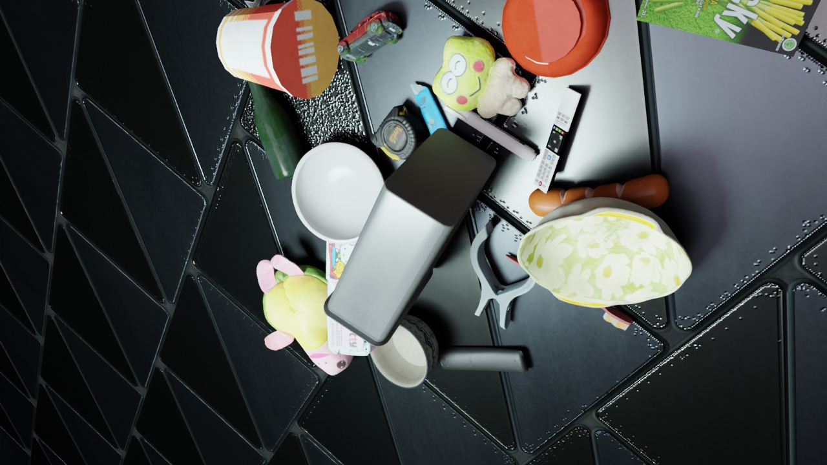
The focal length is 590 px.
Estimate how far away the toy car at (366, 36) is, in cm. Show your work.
Opposite edges: (339, 55), (399, 19)
Actual size parallel to the image plane ≈ 8.9 cm
Size in pixels = √((399 - 339)² + (55 - 19)²) = 70 px
Distance = focal length · actual size / size in pixels = 590 · 8.9 / 70 = 75.0 cm
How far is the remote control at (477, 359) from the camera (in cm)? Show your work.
Opposite edges: (439, 358), (525, 361)
Actual size parallel to the image plane ≈ 13.2 cm
Size in pixels = √((525 - 439)² + (361 - 358)²) = 86 px
Distance = focal length · actual size / size in pixels = 590 · 13.2 / 86 = 90.6 cm
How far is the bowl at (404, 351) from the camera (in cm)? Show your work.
Opposite edges: (384, 377), (432, 331)
Actual size parallel to the image plane ≈ 10.6 cm
Size in pixels = √((432 - 384)² + (377 - 331)²) = 66 px
Distance = focal length · actual size / size in pixels = 590 · 10.6 / 66 = 94.8 cm
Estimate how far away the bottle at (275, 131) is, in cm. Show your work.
Opposite edges: (249, 81), (288, 178)
Actual size parallel to the image plane ≈ 15.5 cm
Size in pixels = √((288 - 249)² + (178 - 81)²) = 105 px
Distance = focal length · actual size / size in pixels = 590 · 15.5 / 105 = 87.1 cm
